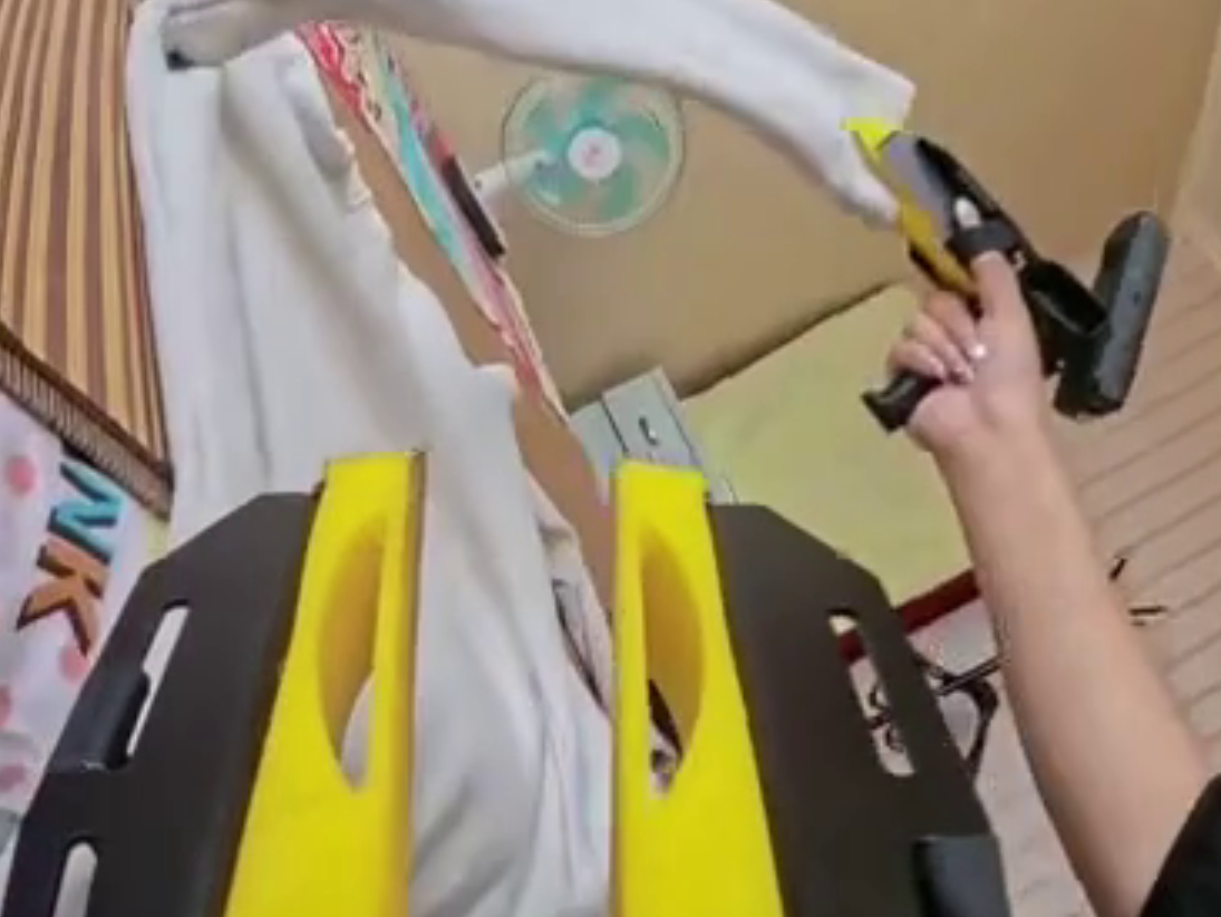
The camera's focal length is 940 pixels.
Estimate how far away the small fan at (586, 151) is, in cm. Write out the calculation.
Actual span ≈ 38.7 cm
Endpoints: (507, 121), (672, 185)
Span in the image = √((672 - 507)² + (185 - 121)²) = 177 px
Distance = focal length × actual span / span in the image = 940 × 38.7 / 177 = 205.5 cm
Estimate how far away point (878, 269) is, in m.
3.00
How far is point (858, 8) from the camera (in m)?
2.17
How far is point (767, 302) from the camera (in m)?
2.98
